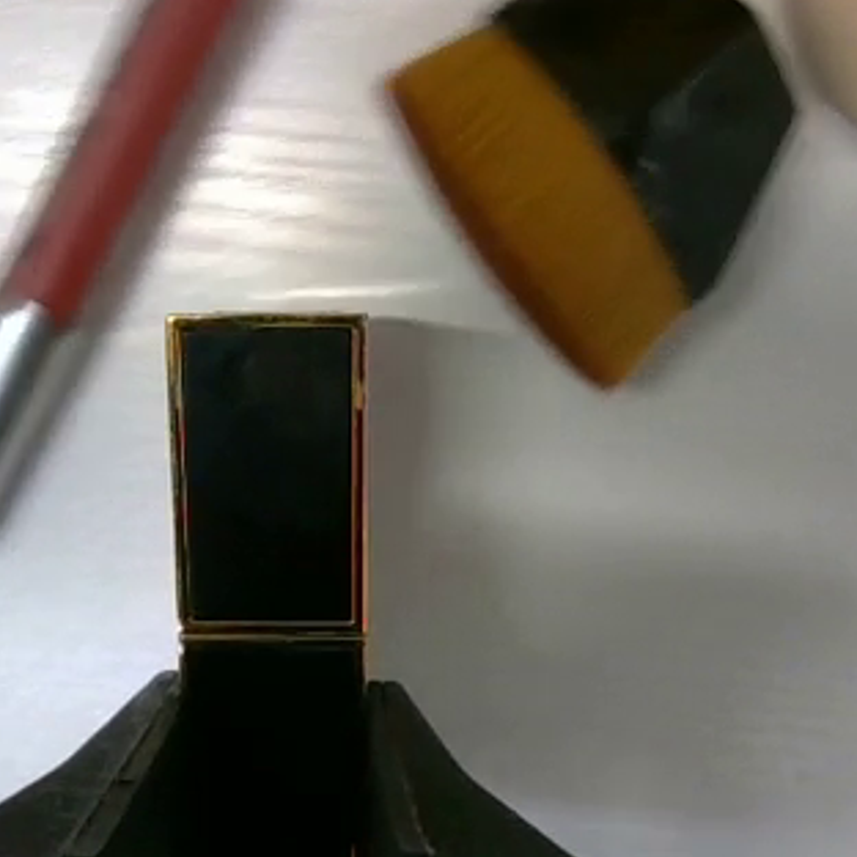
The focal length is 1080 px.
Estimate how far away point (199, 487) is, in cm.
12.5
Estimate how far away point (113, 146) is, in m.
0.142
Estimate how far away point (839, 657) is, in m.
0.157
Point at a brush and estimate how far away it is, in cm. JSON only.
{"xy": [600, 133], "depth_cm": 12.1}
